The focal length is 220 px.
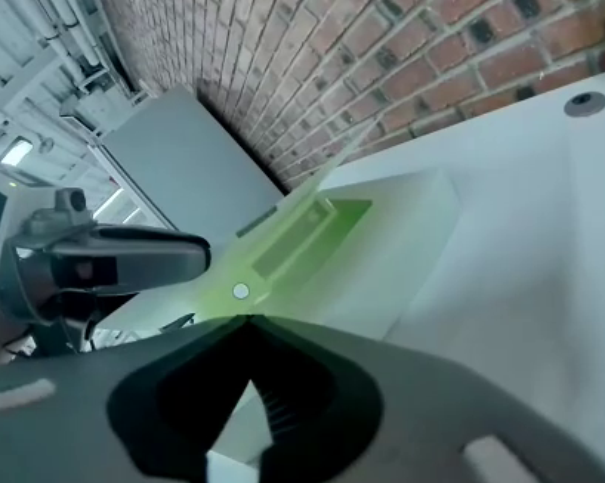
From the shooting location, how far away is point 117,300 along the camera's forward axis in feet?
0.462

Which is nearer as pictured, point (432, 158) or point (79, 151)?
point (432, 158)

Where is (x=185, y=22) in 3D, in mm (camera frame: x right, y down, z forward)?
(-395, -811, 510)

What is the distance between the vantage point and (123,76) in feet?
4.643

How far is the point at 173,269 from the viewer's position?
13.0cm

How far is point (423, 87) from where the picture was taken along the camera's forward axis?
354 millimetres

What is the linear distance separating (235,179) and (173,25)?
29.61 inches

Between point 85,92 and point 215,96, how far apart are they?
173.9 centimetres

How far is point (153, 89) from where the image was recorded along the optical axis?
1175mm

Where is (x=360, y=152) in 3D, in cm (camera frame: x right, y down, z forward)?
(17.4, -25.0, 62.2)

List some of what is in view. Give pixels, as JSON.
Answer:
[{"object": "snap", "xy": [241, 291]}]

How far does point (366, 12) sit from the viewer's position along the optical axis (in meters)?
0.283

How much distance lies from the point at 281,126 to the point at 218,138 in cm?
37.0

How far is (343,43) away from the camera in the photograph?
364mm

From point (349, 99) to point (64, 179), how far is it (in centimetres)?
411.3

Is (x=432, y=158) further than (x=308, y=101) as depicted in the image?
No

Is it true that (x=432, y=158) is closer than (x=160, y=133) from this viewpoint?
Yes

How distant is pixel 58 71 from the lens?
2.922 feet
